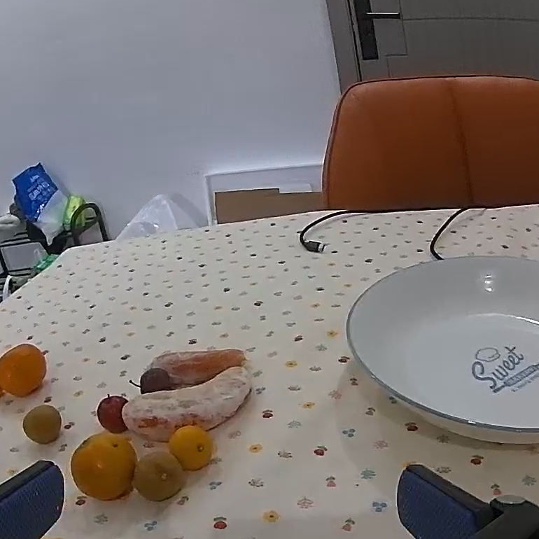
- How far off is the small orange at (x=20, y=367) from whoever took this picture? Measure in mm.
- Approximately 388 mm.
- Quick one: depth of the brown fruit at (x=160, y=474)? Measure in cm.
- Approximately 27.3 cm.
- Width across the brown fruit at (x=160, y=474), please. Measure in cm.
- Approximately 2.7 cm.
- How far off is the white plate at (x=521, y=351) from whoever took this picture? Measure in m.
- Approximately 0.322 m.
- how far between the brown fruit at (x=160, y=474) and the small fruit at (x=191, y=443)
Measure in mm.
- Approximately 27 mm.
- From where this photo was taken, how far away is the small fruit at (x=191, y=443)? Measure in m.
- Approximately 0.290 m.
